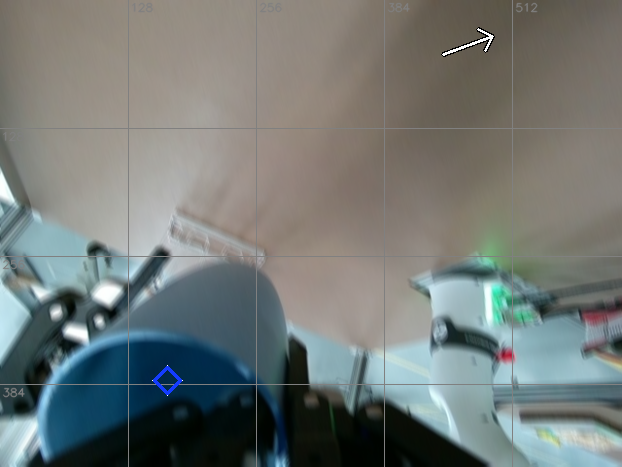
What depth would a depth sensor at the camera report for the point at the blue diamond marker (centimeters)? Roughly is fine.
18 cm

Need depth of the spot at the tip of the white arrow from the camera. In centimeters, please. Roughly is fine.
37 cm

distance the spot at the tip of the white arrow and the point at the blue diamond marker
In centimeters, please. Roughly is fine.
41 cm

